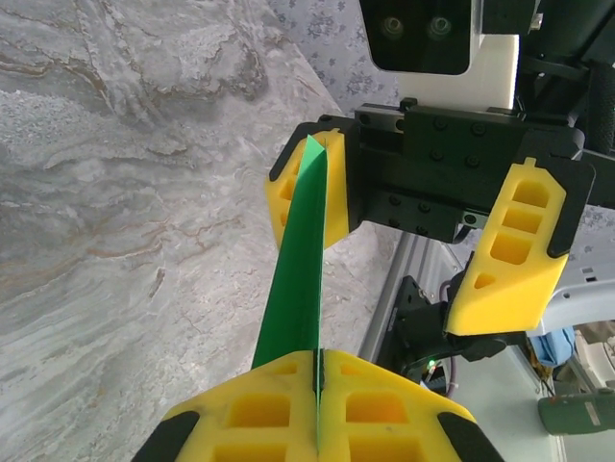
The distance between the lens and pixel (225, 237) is 33.4 centimetres.
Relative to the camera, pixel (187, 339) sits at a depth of 26.8 centimetres.
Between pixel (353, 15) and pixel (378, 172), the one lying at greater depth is pixel (353, 15).
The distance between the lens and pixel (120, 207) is 27.0 centimetres.
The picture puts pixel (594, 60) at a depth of 19.7 centimetres.
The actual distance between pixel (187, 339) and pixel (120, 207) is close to 10.6 centimetres.
